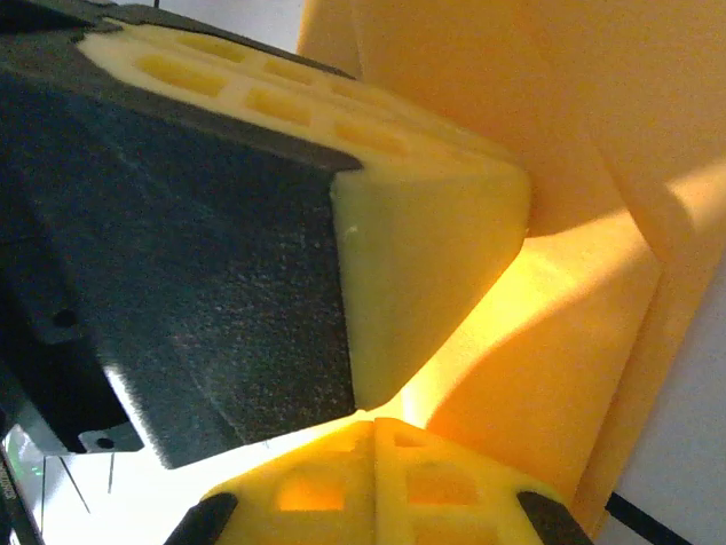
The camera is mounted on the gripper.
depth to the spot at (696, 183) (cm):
6.3
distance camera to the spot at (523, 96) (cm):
7.8
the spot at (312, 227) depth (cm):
4.6
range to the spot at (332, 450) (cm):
7.6
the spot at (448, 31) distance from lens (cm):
8.6
